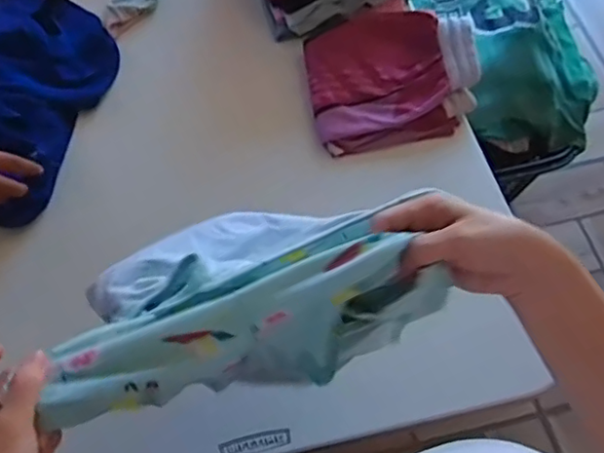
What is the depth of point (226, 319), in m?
0.376
